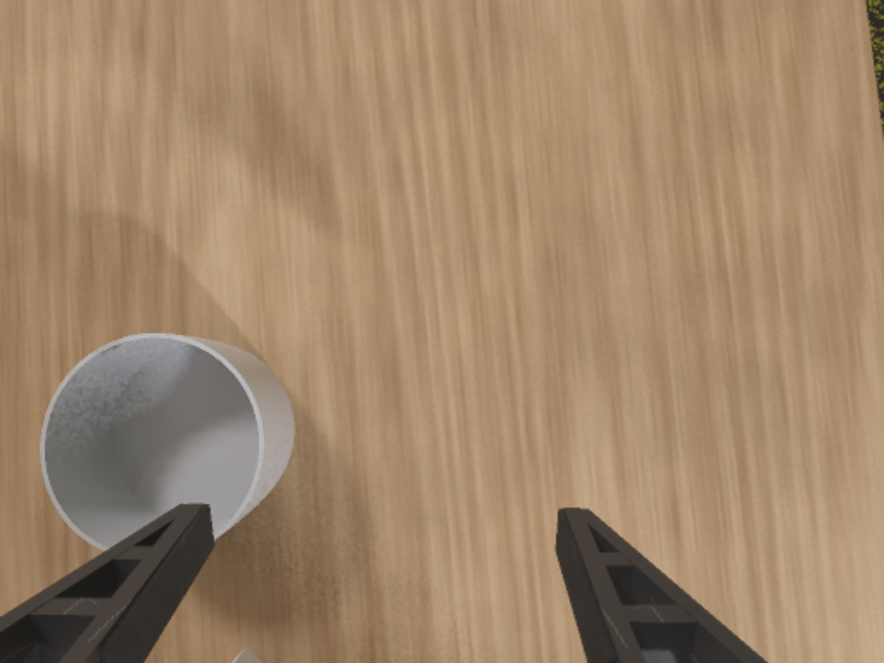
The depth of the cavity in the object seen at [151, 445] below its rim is 2.4 cm.
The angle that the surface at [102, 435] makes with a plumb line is 5 degrees.
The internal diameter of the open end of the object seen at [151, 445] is 4.9 cm.
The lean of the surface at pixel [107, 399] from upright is 4 degrees.
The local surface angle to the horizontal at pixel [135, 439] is 0 degrees.
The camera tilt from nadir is 3 degrees.
